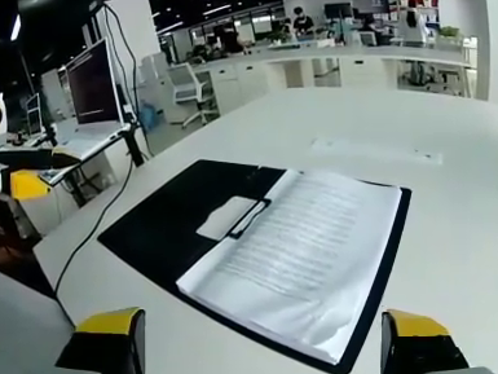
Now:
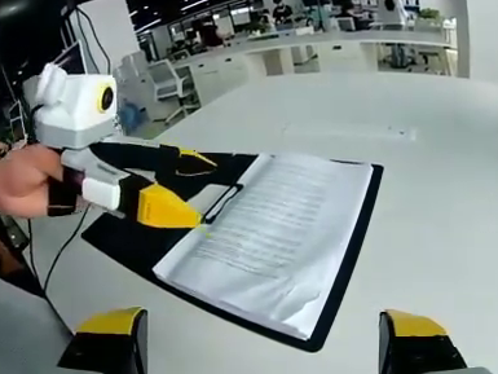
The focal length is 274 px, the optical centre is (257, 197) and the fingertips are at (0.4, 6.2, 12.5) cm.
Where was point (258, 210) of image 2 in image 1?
[287, 228]
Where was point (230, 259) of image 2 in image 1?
[259, 278]
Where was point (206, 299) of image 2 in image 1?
[233, 318]
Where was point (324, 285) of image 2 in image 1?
[354, 310]
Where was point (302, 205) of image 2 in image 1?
[332, 226]
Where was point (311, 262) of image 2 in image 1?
[342, 286]
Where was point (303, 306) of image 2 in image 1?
[335, 331]
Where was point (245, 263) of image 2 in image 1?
[274, 283]
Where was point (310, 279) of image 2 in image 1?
[341, 304]
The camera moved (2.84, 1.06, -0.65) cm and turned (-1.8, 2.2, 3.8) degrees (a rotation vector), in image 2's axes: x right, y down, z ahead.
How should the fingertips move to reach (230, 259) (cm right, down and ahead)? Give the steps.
Match in image 1: (259, 278)
Lens distortion: small
Corrected for the turn = (259, 278) rotated by (1.8, -2.2, -3.8) degrees = (254, 269)
Parallax in x = 254 - 230 = 24 px
Pixels from centre = 254 - 257 = -3 px
Depth = (focal length * move right - pixels from centre * move ahead) / parallax = (274 * 2.84 - (-3) * (-0.65)) / 24 = (778.16 - 1.95) / 24 = 776.21 / 24 = 32.3 cm
Right of the camera: about -3.2 cm
Down from the camera: about 7.5 cm
Offset = (right, down, depth) - fingertips = (-3.2, 7.5, 32.3) - (0.4, 6.2, 12.5) = (-3.6, 1.3, 19.8) cm
Between the fingers? no
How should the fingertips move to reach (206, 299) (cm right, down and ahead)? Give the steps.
Match in image 1: (233, 318)
Lens distortion: too large to triangulate
Depth by eye: about 28.3 cm
Right of the camera: about -5.6 cm
Down from the camera: about 11.2 cm
Offset = (right, down, depth) - fingertips = (-5.6, 11.2, 28.3) - (0.4, 6.2, 12.5) = (-6.0, 5.0, 15.8) cm
Between the fingers? no
